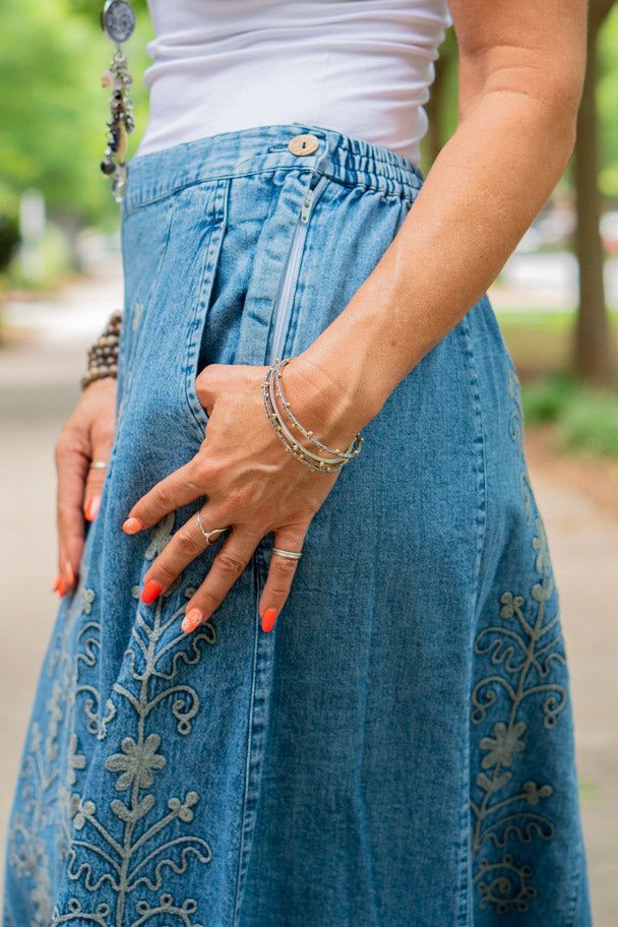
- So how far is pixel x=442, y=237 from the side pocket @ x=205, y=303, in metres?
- 0.152 m
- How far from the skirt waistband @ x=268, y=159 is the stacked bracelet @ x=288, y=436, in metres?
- 0.183 m
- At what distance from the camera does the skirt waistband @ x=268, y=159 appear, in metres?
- 1.082 m
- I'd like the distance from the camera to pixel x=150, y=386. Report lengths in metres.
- 1.080 m
